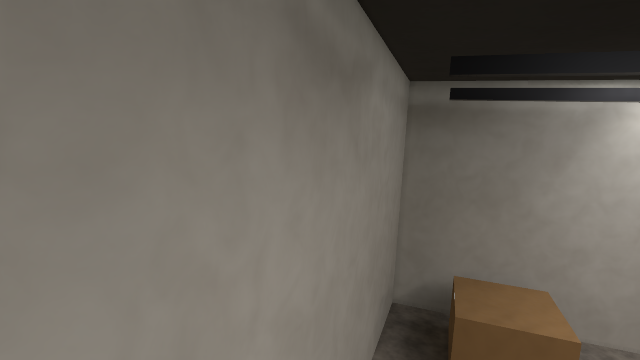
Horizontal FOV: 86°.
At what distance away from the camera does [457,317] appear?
160.28 inches

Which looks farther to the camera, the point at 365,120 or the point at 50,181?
the point at 365,120

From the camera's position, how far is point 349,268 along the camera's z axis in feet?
9.682

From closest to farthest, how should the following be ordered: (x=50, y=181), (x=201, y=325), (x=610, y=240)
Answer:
(x=50, y=181)
(x=201, y=325)
(x=610, y=240)

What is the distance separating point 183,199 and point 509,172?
545.5 centimetres

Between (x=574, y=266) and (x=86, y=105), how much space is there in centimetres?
633.1

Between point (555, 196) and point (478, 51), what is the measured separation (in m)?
2.860

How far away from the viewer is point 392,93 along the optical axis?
4.207m

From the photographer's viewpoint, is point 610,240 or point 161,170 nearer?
point 161,170

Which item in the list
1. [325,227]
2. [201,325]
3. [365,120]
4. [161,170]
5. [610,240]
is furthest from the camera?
[610,240]

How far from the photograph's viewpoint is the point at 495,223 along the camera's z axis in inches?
215.31

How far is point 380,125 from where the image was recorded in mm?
3675

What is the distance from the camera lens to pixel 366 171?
10.613 ft

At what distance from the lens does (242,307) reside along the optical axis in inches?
53.41

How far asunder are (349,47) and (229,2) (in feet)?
4.598

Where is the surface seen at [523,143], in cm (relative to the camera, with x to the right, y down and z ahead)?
(307.2, -55.1, 522.2)

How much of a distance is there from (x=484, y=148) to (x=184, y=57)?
17.561 feet

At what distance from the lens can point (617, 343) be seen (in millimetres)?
5063

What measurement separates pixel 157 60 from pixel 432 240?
18.482ft

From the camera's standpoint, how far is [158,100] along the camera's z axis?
2.884 ft

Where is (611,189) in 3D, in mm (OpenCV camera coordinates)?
(4130, 135, 4901)

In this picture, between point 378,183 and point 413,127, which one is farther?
point 413,127

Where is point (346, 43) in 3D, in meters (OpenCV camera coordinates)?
(0.177, -0.910, 2.306)
